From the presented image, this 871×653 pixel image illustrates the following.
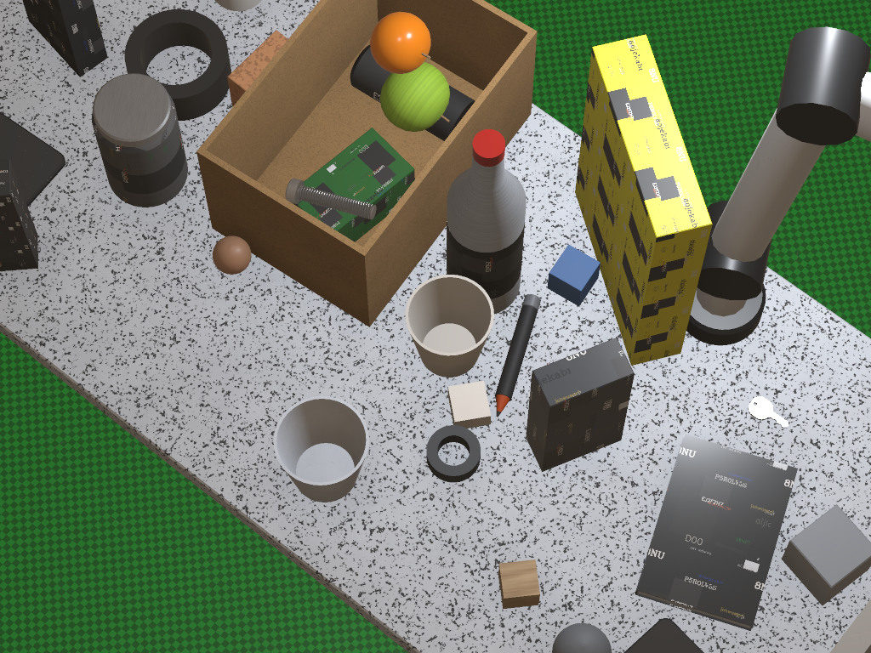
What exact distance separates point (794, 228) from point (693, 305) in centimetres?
114.8

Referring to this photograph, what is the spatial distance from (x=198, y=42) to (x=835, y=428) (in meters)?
0.788

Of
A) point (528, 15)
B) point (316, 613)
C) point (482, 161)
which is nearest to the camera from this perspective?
point (482, 161)

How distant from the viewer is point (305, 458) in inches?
90.53

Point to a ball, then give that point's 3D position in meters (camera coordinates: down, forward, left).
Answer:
[231, 255], at (-0.072, 2.352, 0.207)

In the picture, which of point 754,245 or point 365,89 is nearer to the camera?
point 754,245

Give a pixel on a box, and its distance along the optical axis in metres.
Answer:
(361, 181), 2.361 metres

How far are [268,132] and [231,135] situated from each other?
0.091m

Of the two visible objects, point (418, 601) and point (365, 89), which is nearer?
point (418, 601)

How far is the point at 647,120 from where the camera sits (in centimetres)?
211.7

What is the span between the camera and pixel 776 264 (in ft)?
11.209

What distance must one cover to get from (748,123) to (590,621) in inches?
56.83

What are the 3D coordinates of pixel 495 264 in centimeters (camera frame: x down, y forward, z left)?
(-6.1, 225.5, -5.9)

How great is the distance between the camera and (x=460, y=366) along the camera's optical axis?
7.544 feet

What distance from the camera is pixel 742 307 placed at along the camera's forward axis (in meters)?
2.330

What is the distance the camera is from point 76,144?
8.027 feet

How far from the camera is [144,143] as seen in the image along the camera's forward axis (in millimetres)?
2292

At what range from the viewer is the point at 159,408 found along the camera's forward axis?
7.630ft

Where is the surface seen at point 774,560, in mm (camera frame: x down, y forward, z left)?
(229, 2260, -332)
